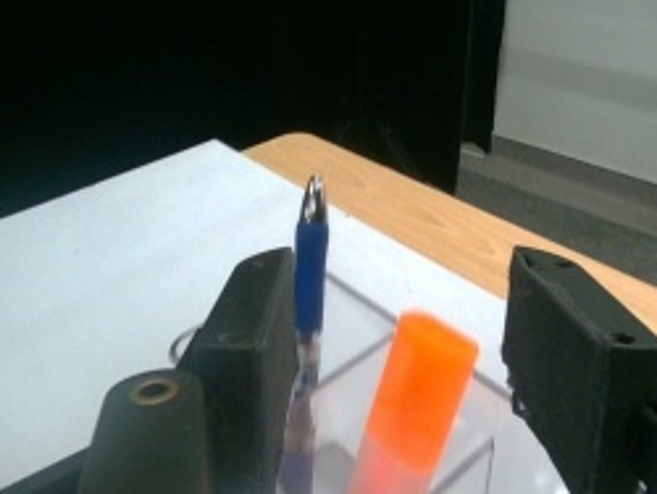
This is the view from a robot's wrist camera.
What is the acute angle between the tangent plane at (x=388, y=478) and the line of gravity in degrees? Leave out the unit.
87

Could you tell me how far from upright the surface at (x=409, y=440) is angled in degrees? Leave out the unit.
28

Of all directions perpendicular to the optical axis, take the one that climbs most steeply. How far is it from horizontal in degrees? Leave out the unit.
55

